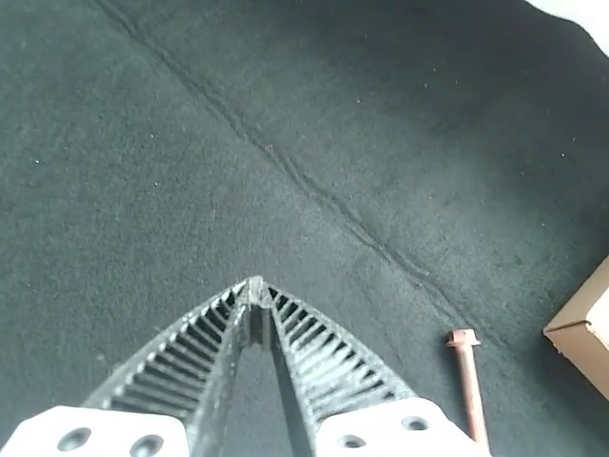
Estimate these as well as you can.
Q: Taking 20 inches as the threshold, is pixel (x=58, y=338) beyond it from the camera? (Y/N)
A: N
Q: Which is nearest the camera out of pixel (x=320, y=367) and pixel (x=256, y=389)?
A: pixel (x=320, y=367)
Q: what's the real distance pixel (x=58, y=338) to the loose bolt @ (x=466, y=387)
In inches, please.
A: 8.8 inches
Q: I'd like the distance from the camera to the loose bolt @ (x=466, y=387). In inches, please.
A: 9.6 inches
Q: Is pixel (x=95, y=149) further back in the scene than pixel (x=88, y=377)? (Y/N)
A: Y
